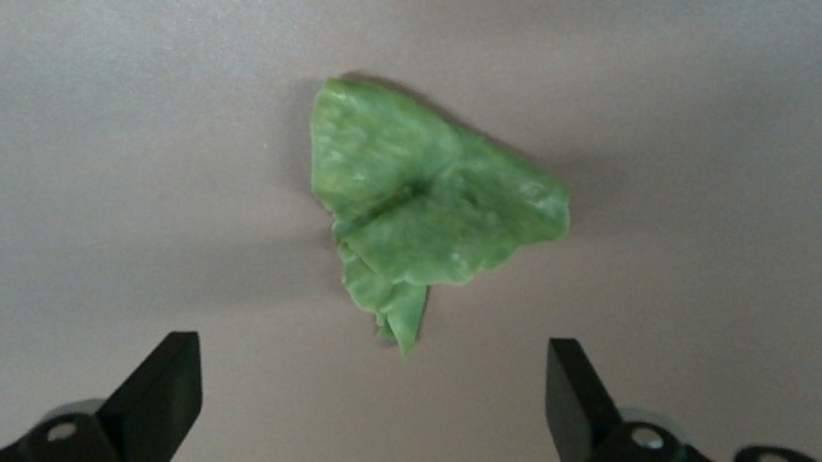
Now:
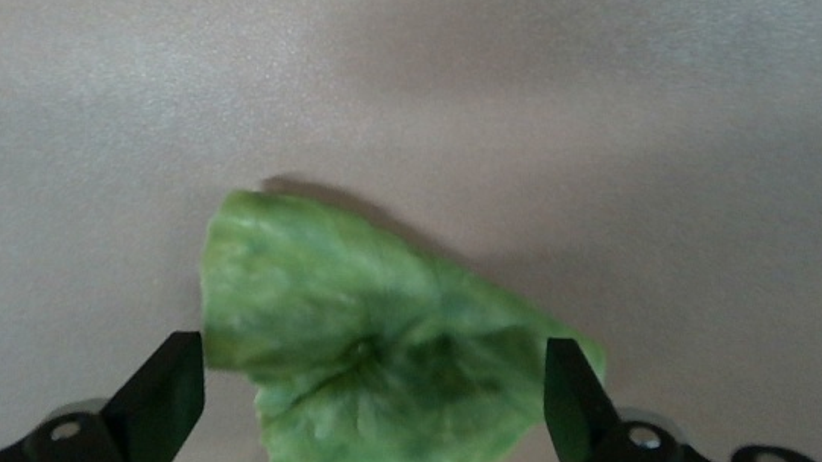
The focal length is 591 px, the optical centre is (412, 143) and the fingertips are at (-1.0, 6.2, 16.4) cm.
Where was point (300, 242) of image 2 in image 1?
[373, 110]
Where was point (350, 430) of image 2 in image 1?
[401, 240]
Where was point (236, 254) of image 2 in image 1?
[332, 116]
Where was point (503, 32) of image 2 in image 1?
out of view
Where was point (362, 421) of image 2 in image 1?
[409, 234]
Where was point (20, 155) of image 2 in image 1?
[173, 57]
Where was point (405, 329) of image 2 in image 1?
[439, 170]
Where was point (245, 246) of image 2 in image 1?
[338, 111]
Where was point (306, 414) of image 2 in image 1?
[372, 228]
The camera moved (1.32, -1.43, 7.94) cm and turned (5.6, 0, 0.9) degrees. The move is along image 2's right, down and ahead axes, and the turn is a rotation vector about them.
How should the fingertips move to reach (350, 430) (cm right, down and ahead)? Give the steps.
In image 1: (401, 240)
Lens distortion: small
Corrected for the turn = (401, 240) rotated by (-5.6, 0, -0.9) degrees = (403, 301)
Shift in y = 301 - 430 = -129 px
Pixels from centre = 301 - 143 = 158 px
Depth = (focal length * move down - pixels from centre * move ahead) / shift = (591 * (-1.43) - 158 * 7.94) / (-129) = (-845.13 - 1254.52) / (-129) = -2099.65 / (-129) = 16.3 cm
Right of the camera = (x - centre x) * depth / focal length = (350 - 412) * 16.3 / 591 = -1.7 cm
Down from the camera = (y - centre y) * depth / focal length = (430 - 143) * 16.3 / 591 = 7.9 cm
From the fingertips = (right, down, depth) - fingertips = (-1.7, 7.9, 16.3) - (-1.0, 6.2, 16.4) = (-0.7, 1.7, -0.1) cm
Between the fingers? maybe
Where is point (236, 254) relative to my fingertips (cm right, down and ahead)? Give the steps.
In image 1: (332, 116)
Lens distortion: small
Corrected for the turn = (332, 116) rotated by (-5.6, 0, -0.9) degrees = (332, 175)
Shift in x = 332 - 236 = 96 px
Pixels from centre = 332 - 412 = -80 px
Depth = (focal length * move right - pixels from centre * move ahead) / shift = (591 * 1.32 - (-80) * 7.94) / 96 = (780.12 - (-635.2)) / 96 = 1415.32 / 96 = 14.7 cm
Right of the camera = (x - centre x) * depth / focal length = (236 - 412) * 14.7 / 591 = -4.4 cm
Down from the camera = (y - centre y) * depth / focal length = (254 - 143) * 14.7 / 591 = 2.8 cm
From the fingertips = (right, down, depth) - fingertips = (-4.4, 2.8, 14.7) - (-1.0, 6.2, 16.4) = (-3.4, -3.4, -1.7) cm
Between the fingers? no
